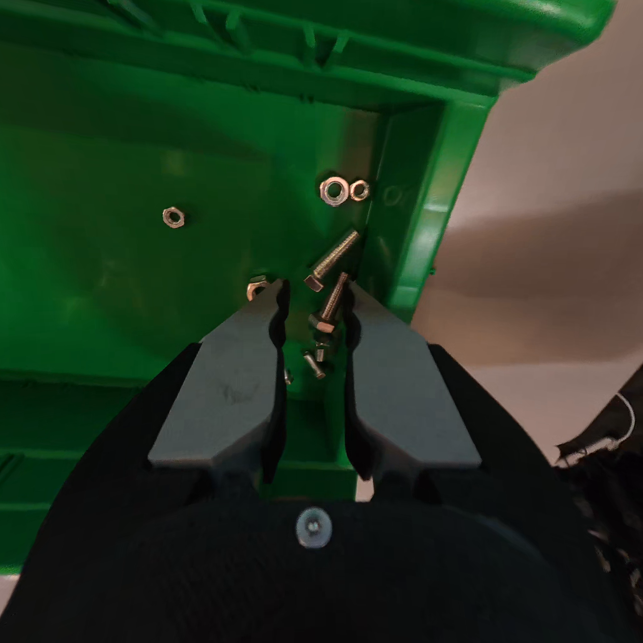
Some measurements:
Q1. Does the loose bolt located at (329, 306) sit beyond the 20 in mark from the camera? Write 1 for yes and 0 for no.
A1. 0

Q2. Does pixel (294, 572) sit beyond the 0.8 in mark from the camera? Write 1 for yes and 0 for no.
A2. 1

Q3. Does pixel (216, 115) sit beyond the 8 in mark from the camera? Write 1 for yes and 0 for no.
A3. 0

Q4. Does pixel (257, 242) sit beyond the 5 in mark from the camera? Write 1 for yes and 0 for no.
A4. 1

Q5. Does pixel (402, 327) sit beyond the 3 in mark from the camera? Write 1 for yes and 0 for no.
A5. 1

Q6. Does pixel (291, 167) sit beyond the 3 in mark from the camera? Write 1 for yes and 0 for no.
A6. 1

